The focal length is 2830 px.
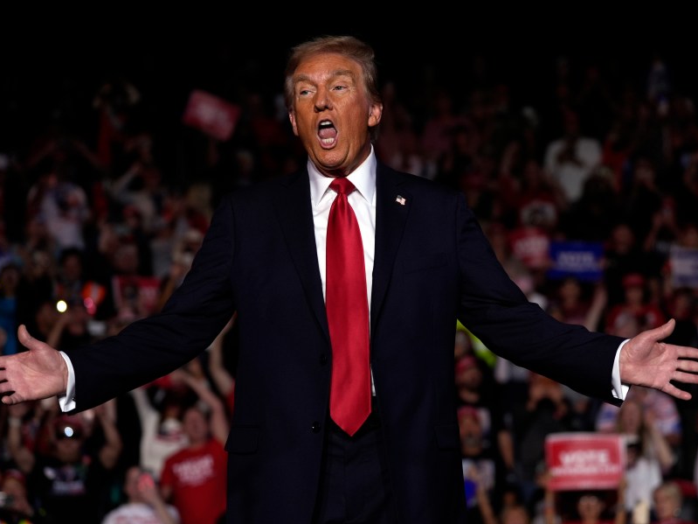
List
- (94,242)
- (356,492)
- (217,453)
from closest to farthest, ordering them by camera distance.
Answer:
1. (356,492)
2. (217,453)
3. (94,242)

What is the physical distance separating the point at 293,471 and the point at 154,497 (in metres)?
9.02

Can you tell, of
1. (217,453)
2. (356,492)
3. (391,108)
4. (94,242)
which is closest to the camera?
(356,492)

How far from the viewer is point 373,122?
6.36 meters

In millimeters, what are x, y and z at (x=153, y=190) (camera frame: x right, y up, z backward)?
(-1440, 527, -20834)

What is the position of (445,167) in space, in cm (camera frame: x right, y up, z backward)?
(76, 75, -2240)

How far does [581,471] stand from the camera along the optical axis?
15302 millimetres

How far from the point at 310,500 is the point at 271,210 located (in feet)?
2.55

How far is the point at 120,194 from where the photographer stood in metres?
20.8

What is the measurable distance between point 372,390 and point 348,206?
17.8 inches

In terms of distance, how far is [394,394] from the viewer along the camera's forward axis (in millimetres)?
5850

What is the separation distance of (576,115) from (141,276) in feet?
18.8

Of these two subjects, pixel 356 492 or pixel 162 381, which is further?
pixel 162 381

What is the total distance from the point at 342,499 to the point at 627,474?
403 inches

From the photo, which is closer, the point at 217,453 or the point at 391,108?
the point at 217,453

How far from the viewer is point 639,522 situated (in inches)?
602

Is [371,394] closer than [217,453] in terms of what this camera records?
Yes

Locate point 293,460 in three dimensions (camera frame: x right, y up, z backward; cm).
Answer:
(-11, -41, -580)

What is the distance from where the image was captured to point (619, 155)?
2298 cm

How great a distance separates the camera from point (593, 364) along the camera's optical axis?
236 inches

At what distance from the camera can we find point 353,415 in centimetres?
579

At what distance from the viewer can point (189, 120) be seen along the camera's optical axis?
22128 mm

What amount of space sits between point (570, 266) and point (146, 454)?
15.5ft
